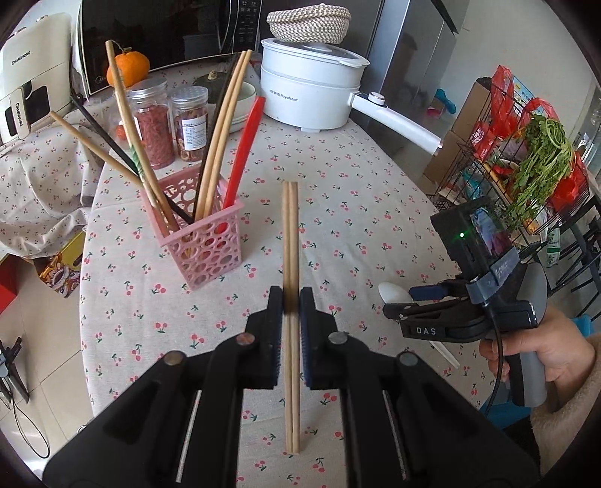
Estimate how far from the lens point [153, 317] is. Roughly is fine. Roughly 19 cm.
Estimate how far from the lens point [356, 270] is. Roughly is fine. Roughly 26 cm.
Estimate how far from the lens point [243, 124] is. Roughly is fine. Roughly 38 cm.
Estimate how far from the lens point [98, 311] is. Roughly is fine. Roughly 18 cm.
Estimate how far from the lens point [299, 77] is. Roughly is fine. Roughly 34 cm.
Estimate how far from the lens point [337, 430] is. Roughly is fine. Roughly 15 cm.
